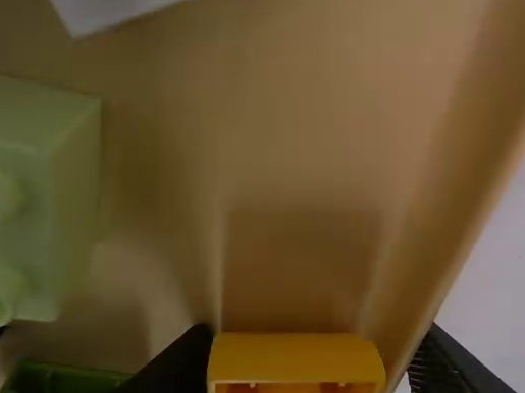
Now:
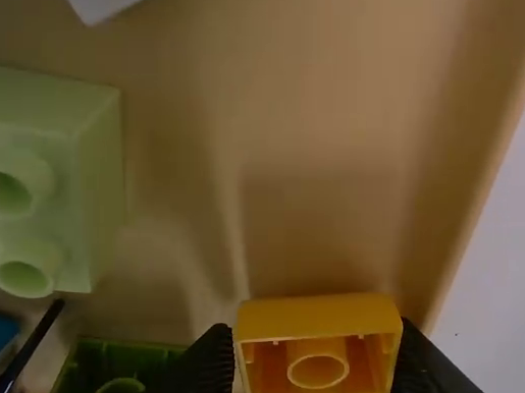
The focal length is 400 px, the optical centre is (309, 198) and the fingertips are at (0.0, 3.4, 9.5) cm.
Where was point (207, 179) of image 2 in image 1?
[190, 206]
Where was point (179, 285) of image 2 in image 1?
[146, 312]
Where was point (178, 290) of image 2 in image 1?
[144, 317]
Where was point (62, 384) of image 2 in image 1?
out of view
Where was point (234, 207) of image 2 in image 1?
[217, 237]
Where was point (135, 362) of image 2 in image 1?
[81, 391]
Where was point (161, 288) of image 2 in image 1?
[125, 314]
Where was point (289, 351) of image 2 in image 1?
out of view
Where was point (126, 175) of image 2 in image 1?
[101, 193]
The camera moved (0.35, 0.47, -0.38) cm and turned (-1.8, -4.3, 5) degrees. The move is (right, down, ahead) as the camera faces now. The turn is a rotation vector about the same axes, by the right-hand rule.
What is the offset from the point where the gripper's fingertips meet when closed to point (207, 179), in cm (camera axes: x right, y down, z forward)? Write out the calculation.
In image 1: (190, 206)
Lens distortion: small
Corrected for the turn = (190, 206) rotated by (1.8, 4.3, -5) degrees = (223, 202)
Parallax in y = 202 - 179 = 23 px
Pixels from centre = 202 - 198 = 4 px
Depth = (focal length · move down - pixels from centre · move ahead) / parallax = (400 · 0.47 - 4 · (-0.38)) / 23 = (188 - (-1.52)) / 23 = 189.52 / 23 = 8.2 cm
Right of the camera = (x - centre x) · depth / focal length = (207 - 309) · 8.2 / 400 = -2.1 cm
Down from the camera = (y - centre y) · depth / focal length = (179 - 198) · 8.2 / 400 = -0.4 cm
Offset = (right, down, depth) - fingertips = (-2.1, -0.4, 8.2) - (0.0, 3.4, 9.5) = (-2.1, -3.8, -1.3) cm
Between the fingers? no
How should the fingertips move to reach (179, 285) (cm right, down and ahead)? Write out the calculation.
In image 1: (146, 312)
Lens distortion: small
Corrected for the turn = (146, 312) rotated by (1.8, 4.3, -5) degrees = (191, 308)
Parallax in y = 308 - 285 = 23 px
Pixels from centre = 308 - 198 = 110 px
Depth = (focal length · move down - pixels from centre · move ahead) / parallax = (400 · 0.47 - 110 · (-0.38)) / 23 = (188 - (-41.8)) / 23 = 229.8 / 23 = 10.0 cm
Right of the camera = (x - centre x) · depth / focal length = (179 - 309) · 10.0 / 400 = -3.2 cm
Down from the camera = (y - centre y) · depth / focal length = (285 - 198) · 10.0 / 400 = 2.2 cm
Offset = (right, down, depth) - fingertips = (-3.2, 2.2, 10.0) - (0.0, 3.4, 9.5) = (-3.2, -1.2, 0.5) cm
Between the fingers? maybe
